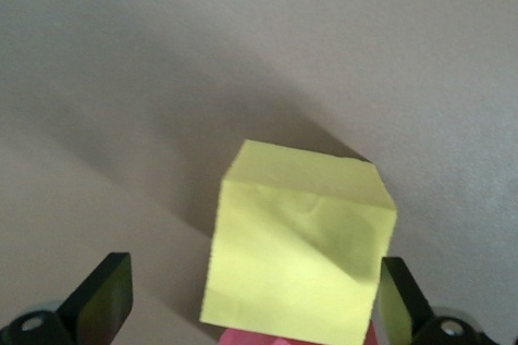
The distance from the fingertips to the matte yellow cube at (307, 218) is 3 centimetres.
